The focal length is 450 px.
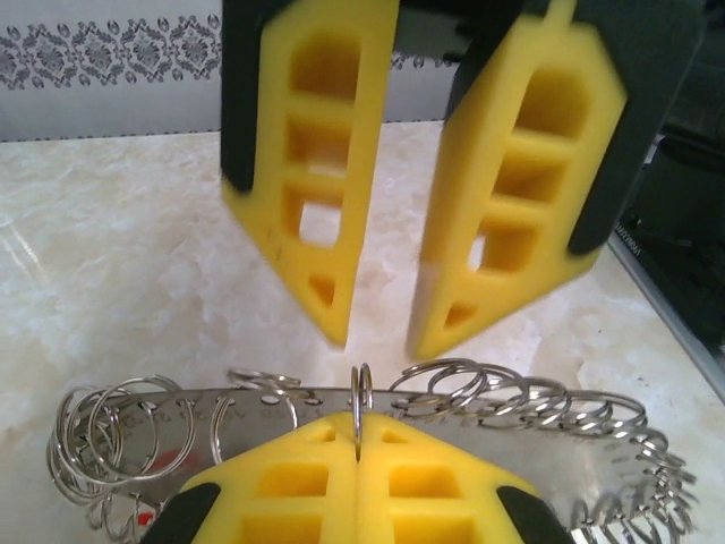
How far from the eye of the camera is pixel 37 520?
7.59 inches

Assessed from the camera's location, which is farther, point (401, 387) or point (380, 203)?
point (380, 203)

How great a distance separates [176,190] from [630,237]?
1.241 feet

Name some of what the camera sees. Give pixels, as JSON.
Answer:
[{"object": "keyring", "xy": [499, 414]}]

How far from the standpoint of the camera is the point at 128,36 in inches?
20.62

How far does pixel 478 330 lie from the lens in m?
0.083

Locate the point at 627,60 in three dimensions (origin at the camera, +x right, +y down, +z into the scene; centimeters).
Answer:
(4.0, -3.2, 6.5)

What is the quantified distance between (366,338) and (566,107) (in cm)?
20.5

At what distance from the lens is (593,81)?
6.6cm

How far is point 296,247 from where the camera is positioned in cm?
7.9

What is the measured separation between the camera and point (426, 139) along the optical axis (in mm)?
468

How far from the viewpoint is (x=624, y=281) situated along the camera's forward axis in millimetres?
289

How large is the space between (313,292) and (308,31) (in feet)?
0.141

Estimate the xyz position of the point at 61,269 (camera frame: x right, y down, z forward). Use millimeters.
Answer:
(-219, -5, 329)

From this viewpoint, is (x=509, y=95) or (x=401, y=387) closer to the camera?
(x=509, y=95)

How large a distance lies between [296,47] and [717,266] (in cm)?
32.6

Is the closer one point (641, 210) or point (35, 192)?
point (641, 210)

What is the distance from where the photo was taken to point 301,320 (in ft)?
0.911
